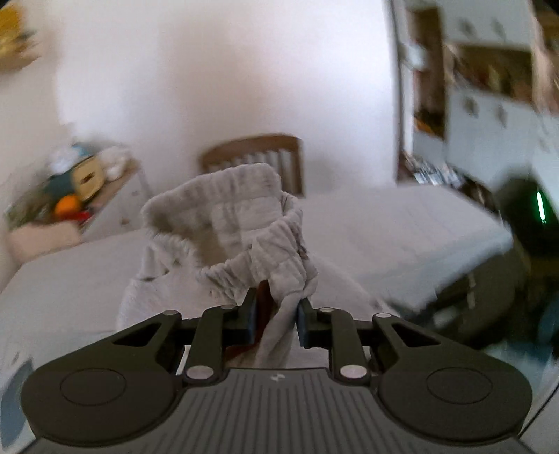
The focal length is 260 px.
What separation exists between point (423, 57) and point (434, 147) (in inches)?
41.64

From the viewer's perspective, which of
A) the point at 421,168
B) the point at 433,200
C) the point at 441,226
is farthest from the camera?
the point at 421,168

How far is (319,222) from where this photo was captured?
1.606ft

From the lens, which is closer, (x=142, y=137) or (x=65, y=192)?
(x=65, y=192)

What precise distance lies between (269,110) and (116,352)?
1.129m

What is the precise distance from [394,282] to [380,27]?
1198 mm

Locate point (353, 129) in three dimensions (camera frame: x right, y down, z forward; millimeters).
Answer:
(358, -488, 1134)

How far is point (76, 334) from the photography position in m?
0.305

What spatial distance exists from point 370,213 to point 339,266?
17.1 cm

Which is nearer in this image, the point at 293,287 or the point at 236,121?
the point at 293,287

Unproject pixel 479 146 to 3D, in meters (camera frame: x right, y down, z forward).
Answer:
(1.758, -0.753, 1.678)

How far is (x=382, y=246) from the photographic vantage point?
40.5 cm

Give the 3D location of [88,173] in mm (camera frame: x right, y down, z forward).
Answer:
(-663, -212, 730)

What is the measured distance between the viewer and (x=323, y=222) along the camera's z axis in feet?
1.598

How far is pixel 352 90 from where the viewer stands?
1031 mm

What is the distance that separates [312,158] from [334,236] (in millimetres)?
823

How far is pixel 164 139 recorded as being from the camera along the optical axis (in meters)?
1.026

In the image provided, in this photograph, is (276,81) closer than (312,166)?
Yes

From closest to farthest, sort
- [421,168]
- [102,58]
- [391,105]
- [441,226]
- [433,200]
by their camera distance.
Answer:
[441,226] → [433,200] → [102,58] → [391,105] → [421,168]

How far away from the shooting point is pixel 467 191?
201.2 centimetres

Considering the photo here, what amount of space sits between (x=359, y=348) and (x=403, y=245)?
0.376m

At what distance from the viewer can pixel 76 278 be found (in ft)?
1.408

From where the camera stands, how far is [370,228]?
45.2 centimetres
